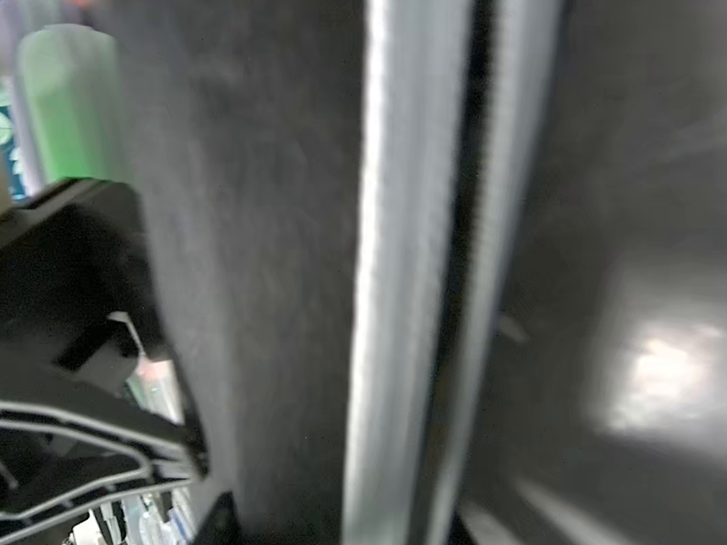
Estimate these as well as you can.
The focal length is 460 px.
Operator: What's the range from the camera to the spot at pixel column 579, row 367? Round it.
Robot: I'd estimate 8 centimetres.
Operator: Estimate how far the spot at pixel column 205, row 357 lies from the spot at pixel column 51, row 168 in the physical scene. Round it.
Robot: Around 19 centimetres.
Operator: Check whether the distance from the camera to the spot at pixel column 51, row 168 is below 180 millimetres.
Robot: No
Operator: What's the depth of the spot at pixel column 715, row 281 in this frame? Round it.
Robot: Its depth is about 7 centimetres.
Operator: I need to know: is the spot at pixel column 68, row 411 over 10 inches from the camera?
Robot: No
